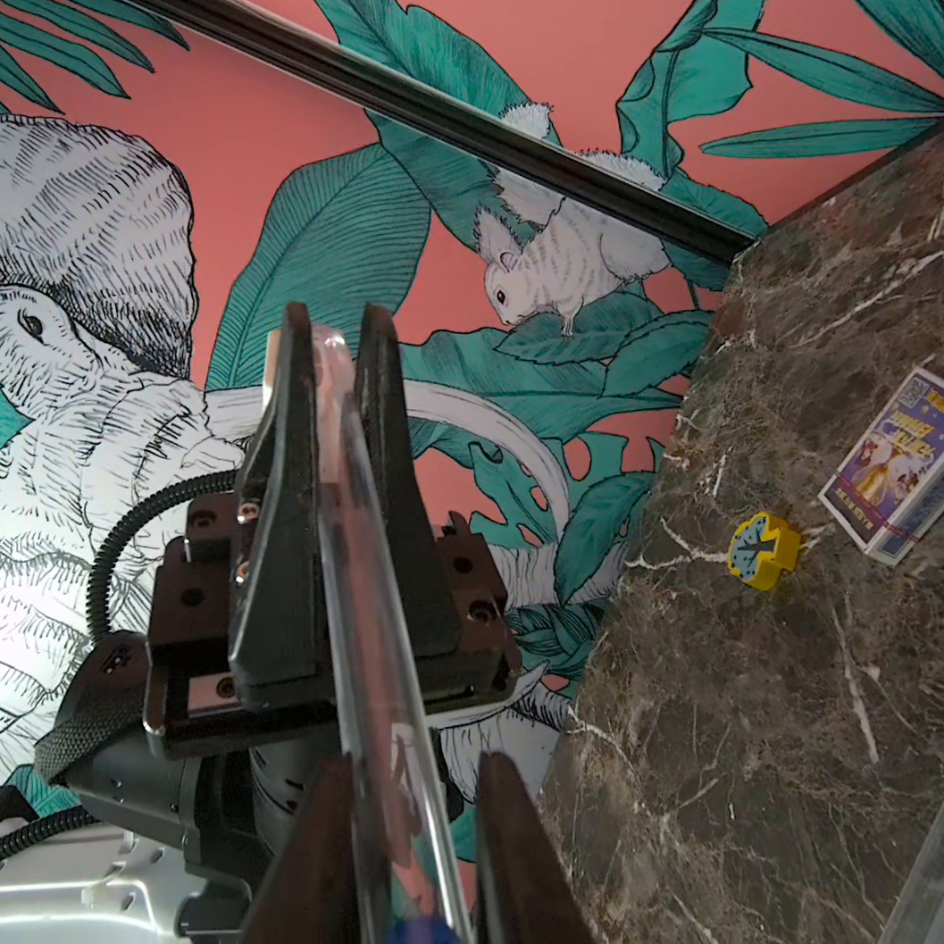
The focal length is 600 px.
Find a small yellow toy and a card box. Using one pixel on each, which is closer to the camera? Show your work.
Small yellow toy: pixel (764, 553), depth ≈ 41.3 cm
Card box: pixel (898, 468), depth ≈ 32.7 cm
Compare the depths: 32.7 < 41.3
Closer to the camera: card box
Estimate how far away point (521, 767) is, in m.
0.695
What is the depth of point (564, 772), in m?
0.605
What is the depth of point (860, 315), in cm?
43.2
